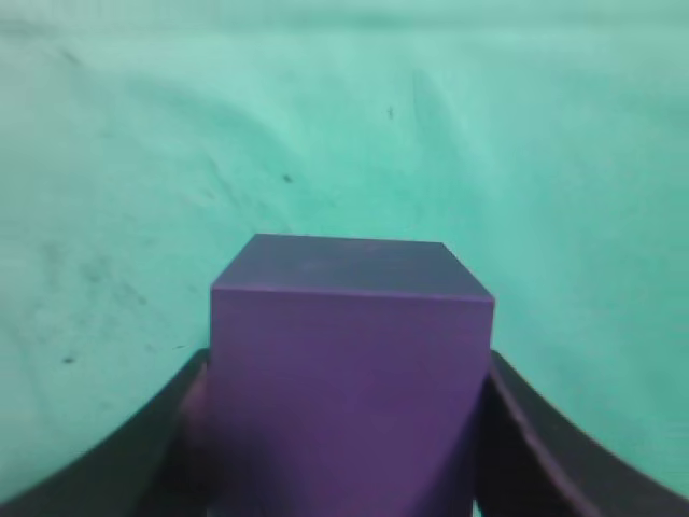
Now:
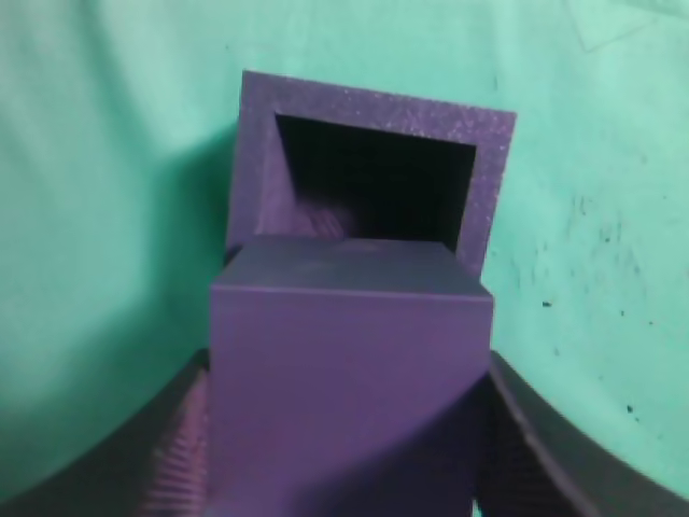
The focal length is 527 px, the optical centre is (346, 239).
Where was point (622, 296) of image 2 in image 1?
[139, 332]
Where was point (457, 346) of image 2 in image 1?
moved
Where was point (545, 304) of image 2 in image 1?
[65, 364]
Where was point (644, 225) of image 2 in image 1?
[125, 253]
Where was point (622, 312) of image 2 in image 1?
[147, 348]
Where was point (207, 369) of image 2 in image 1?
on the gripper
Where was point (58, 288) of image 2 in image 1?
out of view
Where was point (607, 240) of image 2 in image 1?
[96, 279]
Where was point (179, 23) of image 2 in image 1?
out of view
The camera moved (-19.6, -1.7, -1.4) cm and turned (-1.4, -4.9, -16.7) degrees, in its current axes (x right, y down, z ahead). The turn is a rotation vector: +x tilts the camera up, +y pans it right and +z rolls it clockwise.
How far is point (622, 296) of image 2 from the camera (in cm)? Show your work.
Match in image 1: (139, 332)
Lens distortion: small
Corrected for the turn = (139, 332) rotated by (1.4, 4.9, 16.7) degrees = (174, 262)
Parallax in x = 174 − 622 = -448 px
Pixels from centre = 174 − 346 = -172 px
Depth = (focal length × move right − pixels from centre × move ahead) ÷ parallax = (527 × (-19.6) − (-172) × (-1.4)) ÷ (-448) = (-10329.2 − 240.8) ÷ (-448) = -10570 ÷ (-448) = 23.6 cm
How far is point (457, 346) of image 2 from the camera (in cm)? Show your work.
Match in image 1: it moved, so can't triangulate
Depth by eye ≈ 10.5 cm
